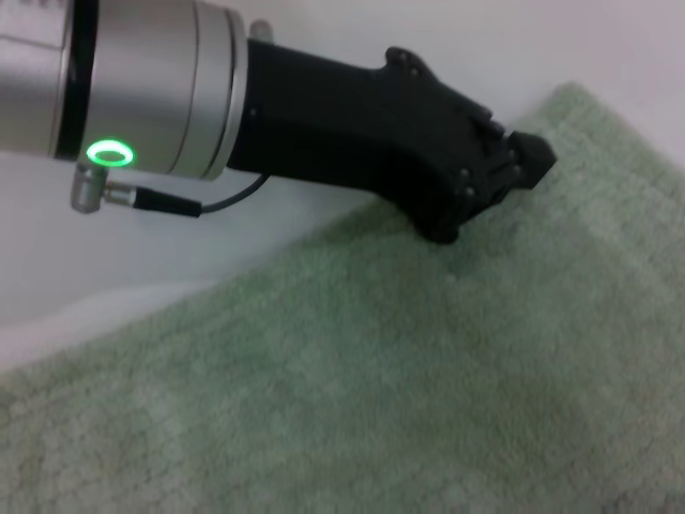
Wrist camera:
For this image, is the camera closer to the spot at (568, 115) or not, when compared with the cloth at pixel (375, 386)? Nope.
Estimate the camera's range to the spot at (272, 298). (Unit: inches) 11 in.
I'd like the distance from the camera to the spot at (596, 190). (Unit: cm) 30 cm.
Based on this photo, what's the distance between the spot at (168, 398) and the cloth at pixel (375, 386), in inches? 3 in.
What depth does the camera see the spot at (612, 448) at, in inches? 9 in.
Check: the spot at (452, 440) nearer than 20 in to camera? Yep.
